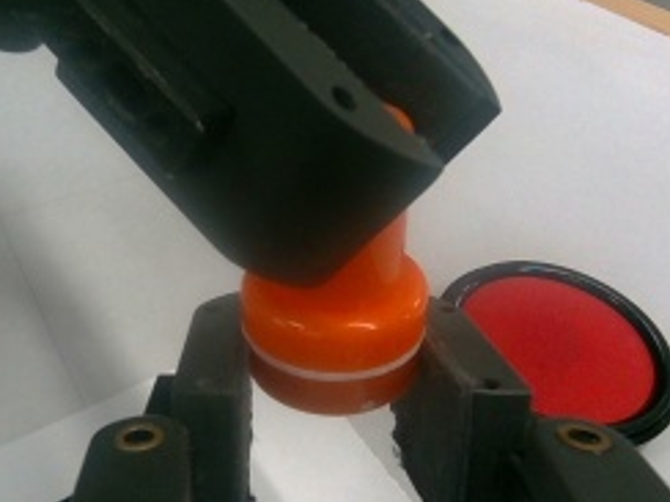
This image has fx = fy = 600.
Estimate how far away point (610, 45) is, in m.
0.34
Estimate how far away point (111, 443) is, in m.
0.07
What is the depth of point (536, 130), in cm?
27.6
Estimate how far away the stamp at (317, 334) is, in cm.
8.0
